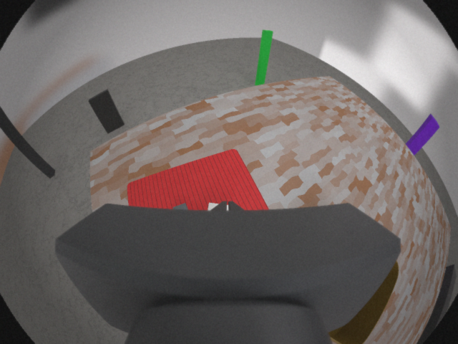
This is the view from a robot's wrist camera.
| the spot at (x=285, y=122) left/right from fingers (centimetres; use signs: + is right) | +16.4 |
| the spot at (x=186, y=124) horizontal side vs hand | left |
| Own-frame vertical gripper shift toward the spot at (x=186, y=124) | up |
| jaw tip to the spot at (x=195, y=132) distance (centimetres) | 29.7 |
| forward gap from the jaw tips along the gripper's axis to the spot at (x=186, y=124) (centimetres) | 30.0 |
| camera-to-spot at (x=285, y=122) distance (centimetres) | 42.0 |
